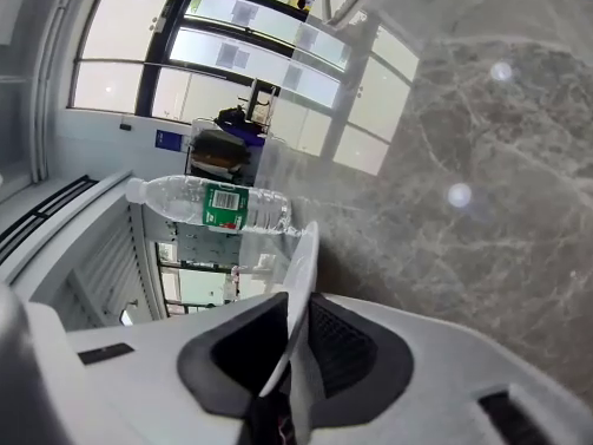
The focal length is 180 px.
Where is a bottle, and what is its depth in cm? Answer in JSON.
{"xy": [189, 200], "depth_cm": 23.0}
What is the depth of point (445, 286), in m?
0.075
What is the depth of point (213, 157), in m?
2.650
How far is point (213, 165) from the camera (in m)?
2.626
